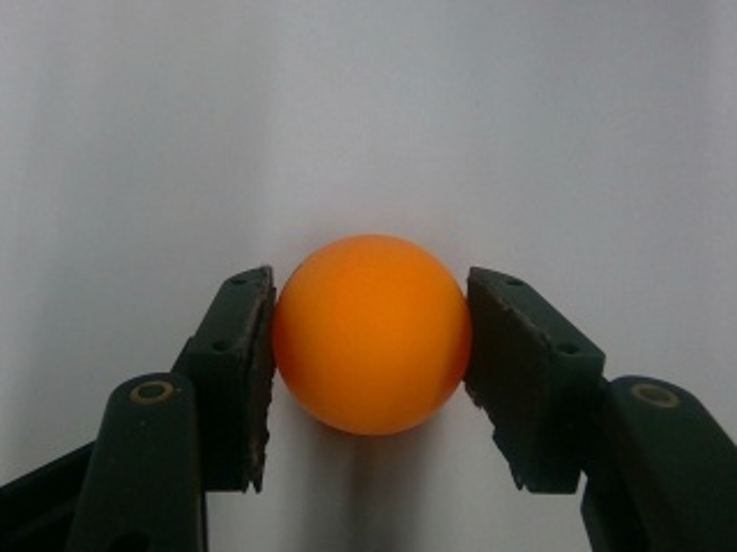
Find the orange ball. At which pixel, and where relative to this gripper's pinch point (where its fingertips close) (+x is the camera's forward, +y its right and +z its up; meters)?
[371, 334], offset (-0.038, 0.000, -0.001)

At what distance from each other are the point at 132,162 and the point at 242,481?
0.10 meters

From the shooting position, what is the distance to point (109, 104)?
0.13 meters

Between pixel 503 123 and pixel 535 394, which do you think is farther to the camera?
pixel 503 123

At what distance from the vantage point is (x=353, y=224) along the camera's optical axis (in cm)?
13.0

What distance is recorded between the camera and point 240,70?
0.441 ft

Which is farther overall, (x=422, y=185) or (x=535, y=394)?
(x=422, y=185)

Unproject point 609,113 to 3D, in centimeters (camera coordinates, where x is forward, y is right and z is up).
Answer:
(13.7, 6.3, 4.3)

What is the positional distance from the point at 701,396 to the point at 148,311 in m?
0.14

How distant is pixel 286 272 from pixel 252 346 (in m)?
0.05

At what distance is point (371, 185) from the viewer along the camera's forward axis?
13.2 centimetres

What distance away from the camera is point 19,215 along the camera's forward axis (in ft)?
0.41

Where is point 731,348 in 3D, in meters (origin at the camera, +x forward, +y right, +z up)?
(0.130, 0.089, -0.018)

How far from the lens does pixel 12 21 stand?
0.13 meters

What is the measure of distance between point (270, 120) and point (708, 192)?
115 millimetres

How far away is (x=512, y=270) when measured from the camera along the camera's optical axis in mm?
130

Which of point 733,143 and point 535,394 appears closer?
point 535,394

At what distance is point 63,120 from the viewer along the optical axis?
0.13 meters
